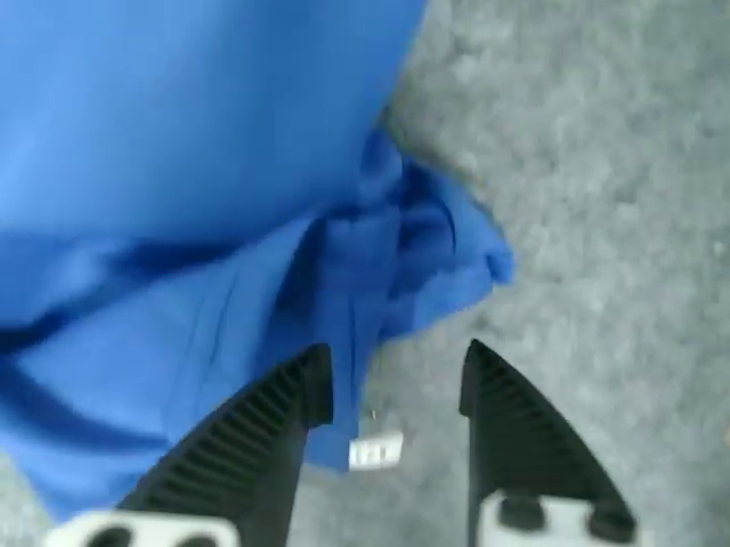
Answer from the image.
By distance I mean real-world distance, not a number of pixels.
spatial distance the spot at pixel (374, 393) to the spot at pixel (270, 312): 4.9 centimeters.
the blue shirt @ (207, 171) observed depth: 16.9 centimeters.
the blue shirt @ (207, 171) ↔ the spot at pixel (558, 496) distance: 13.8 centimeters.
